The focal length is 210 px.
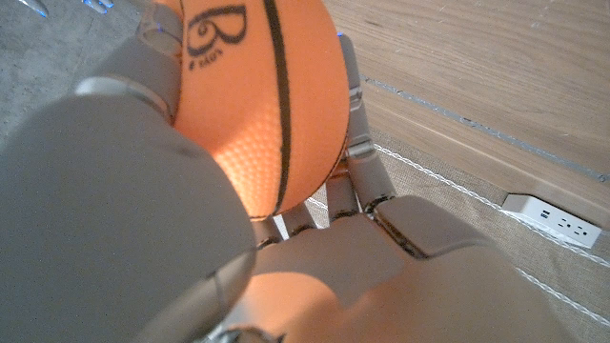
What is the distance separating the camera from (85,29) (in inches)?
26.25

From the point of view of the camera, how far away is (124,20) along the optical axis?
0.724 metres

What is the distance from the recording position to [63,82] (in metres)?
0.685

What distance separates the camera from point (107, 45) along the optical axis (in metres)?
0.718

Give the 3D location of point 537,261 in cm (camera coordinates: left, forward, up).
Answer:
(-61.5, 55.5, -20.3)

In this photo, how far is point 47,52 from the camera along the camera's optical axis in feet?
2.111

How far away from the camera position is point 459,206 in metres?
0.582

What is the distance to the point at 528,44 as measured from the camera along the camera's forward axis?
180 mm

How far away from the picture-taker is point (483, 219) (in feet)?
1.869

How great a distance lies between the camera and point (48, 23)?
61.7 cm

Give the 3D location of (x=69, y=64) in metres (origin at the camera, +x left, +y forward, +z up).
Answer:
(0.732, 0.677, 0.326)

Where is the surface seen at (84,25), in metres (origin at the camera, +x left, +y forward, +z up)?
(0.668, 0.662, 0.430)
